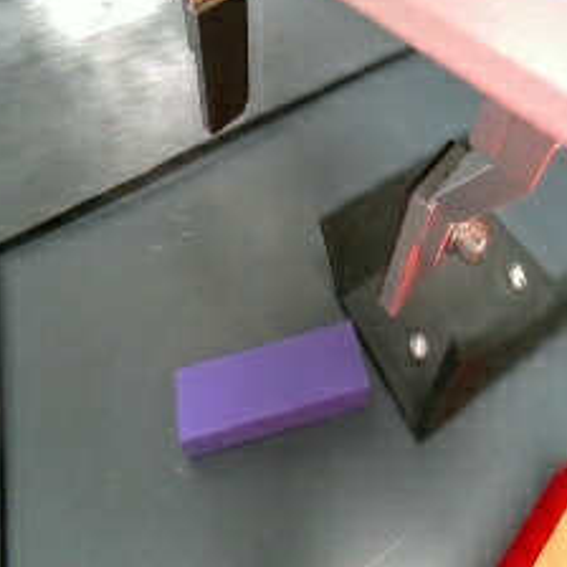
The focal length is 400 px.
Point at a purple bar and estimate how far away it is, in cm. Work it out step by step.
Position in the image: (320, 375)
Opposite edges: (178, 416), (363, 362)
Span in pixels = sqrt((363 - 178)^2 + (416 - 362)^2) = 193 px
Physical span: about 9.9 cm
Distance = focal length * physical span / span in pixels = 400 * 9.9 / 193 = 20.5 cm
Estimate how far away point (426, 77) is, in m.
0.36
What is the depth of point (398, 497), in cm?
19.8
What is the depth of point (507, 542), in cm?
18.7
